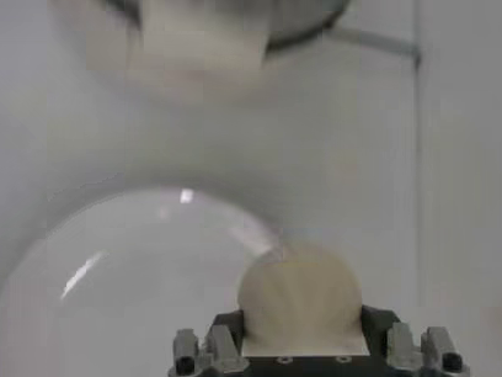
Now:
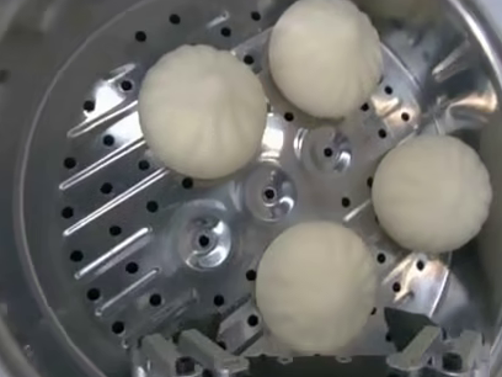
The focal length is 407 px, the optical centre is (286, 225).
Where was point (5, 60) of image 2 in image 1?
out of view
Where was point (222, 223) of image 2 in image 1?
out of view
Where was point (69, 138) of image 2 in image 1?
out of view
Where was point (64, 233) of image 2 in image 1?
out of view
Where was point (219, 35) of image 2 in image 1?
out of view
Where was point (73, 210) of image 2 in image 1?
out of view
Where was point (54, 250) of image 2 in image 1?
out of view
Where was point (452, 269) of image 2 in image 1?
out of view
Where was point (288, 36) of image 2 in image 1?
out of view
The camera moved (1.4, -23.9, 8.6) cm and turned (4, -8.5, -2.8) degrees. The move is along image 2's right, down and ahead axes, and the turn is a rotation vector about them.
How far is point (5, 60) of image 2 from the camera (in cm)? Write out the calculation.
Same point in image 1: out of view, so can't triangulate
Estimated depth: about 18.0 cm
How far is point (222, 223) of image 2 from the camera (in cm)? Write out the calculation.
Same point in image 1: out of view, so can't triangulate
Estimated depth: about 25.1 cm
